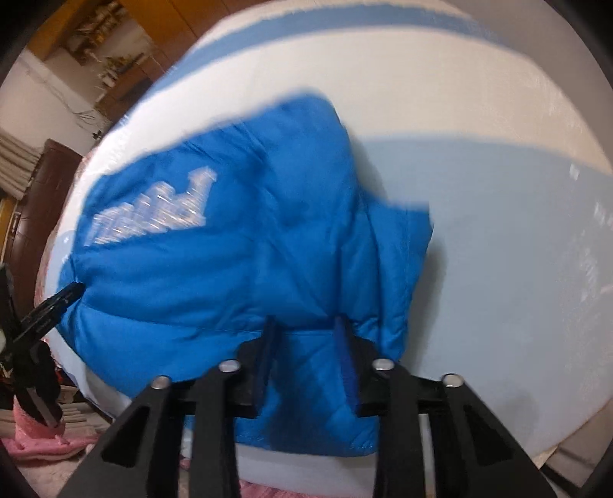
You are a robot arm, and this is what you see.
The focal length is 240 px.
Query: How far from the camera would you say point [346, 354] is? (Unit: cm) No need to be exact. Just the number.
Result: 9
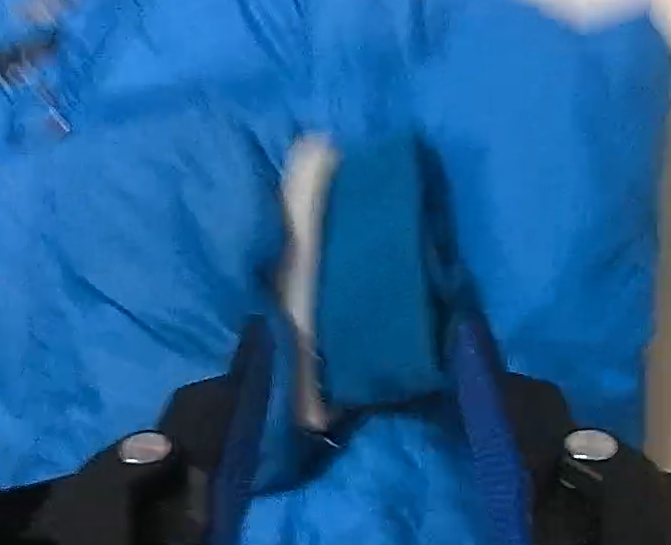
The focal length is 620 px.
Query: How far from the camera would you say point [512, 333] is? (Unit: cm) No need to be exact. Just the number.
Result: 14
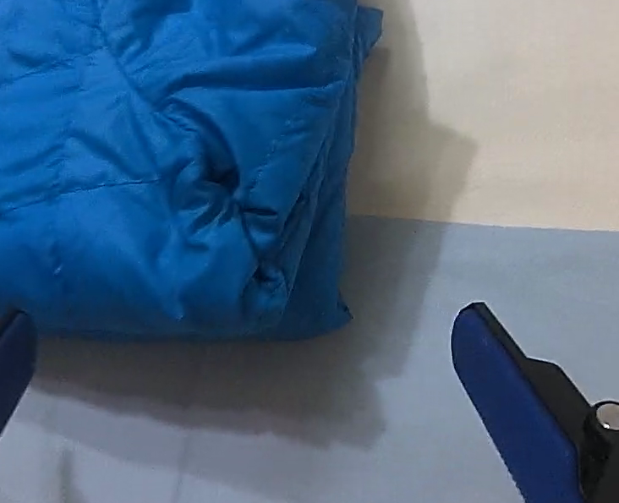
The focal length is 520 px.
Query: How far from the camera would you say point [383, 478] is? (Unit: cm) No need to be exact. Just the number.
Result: 21
